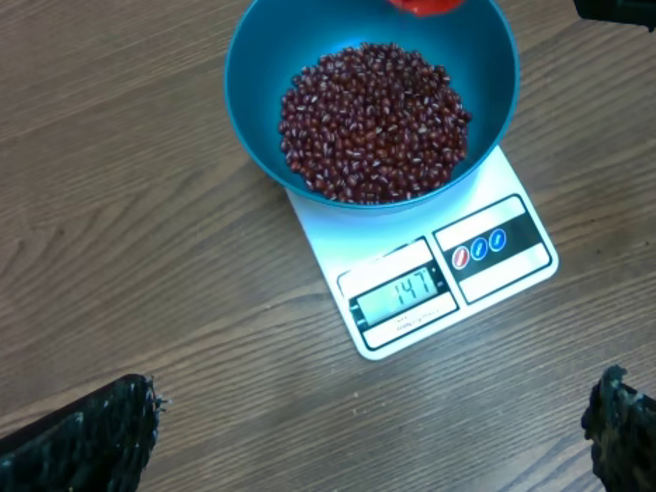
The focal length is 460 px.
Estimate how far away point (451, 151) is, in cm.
29.6
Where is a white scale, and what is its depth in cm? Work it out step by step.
Pixel: (424, 262)
Endpoints: (326, 279), (523, 187)
Size in the image = √((523 - 326)² + (279 - 187)²) = 217 px
True size ≈ 15.3 cm
Distance from the camera = focal length · true size / size in the image = 460 · 15.3 / 217 = 32.4 cm
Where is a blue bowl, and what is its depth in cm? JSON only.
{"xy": [302, 21], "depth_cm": 30.4}
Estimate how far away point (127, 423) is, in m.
0.086
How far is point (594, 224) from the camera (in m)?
0.336
